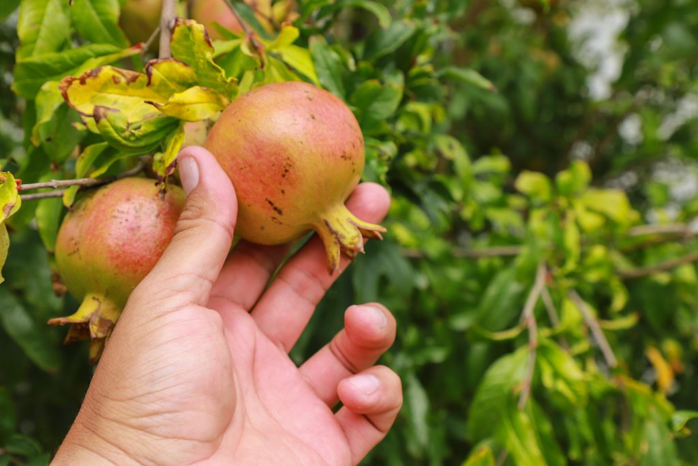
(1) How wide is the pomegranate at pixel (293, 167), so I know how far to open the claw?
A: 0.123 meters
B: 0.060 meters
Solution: B
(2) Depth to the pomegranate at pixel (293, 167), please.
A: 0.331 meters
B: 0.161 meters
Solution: A
